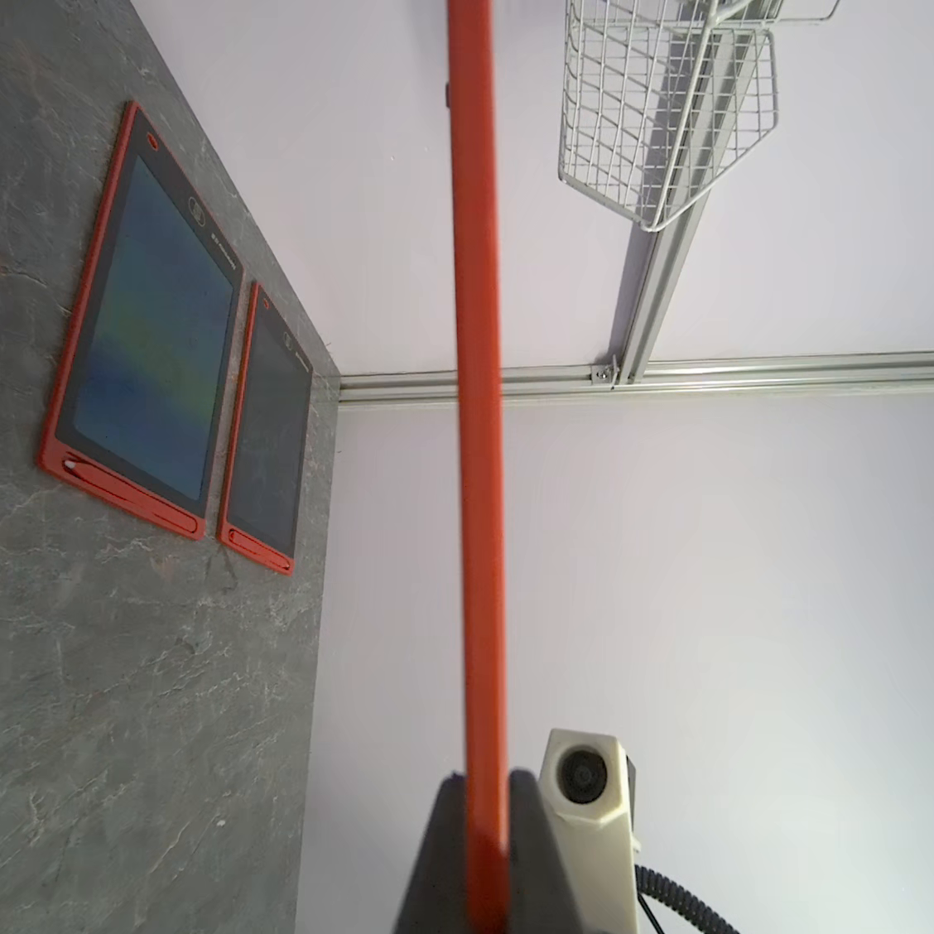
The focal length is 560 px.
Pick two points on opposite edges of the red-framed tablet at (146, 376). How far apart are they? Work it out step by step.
Real span ≈ 22.3 cm
Opposite edges: (118, 506), (190, 183)
Apparent span = √((190 − 118)² + (506 − 183)²) = 331 px
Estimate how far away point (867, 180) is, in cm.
48.6
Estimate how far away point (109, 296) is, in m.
0.32
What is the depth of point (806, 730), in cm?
66.1
